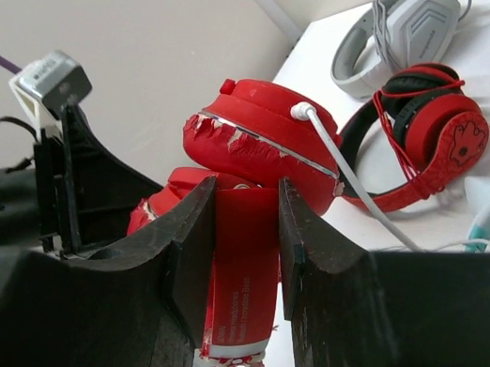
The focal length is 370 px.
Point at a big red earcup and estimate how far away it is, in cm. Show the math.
Position in the image: (273, 146)
Edge pixels: (203, 110), (336, 164)
Size in the image = √((336 − 203)² + (164 − 110)²) = 144 px
Physical size ≈ 6.5 cm
Depth = focal length × physical size / size in the image = 370 × 6.5 / 144 = 16.7 cm
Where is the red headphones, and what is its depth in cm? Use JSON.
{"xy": [437, 132], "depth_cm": 34.7}
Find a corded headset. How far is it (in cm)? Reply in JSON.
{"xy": [413, 20], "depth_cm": 46.5}
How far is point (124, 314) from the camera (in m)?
0.054
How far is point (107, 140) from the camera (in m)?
0.702
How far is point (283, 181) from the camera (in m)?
0.142
